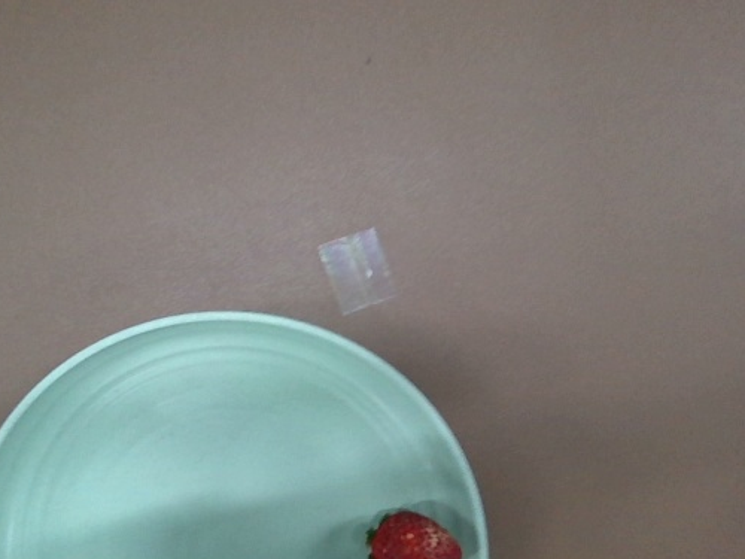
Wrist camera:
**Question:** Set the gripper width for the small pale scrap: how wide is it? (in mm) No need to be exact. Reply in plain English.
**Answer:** The true width of the small pale scrap is 24 mm.

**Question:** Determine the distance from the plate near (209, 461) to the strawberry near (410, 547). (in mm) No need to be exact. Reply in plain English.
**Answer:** Going straight from the plate near (209, 461) to the strawberry near (410, 547) covers 85 mm.

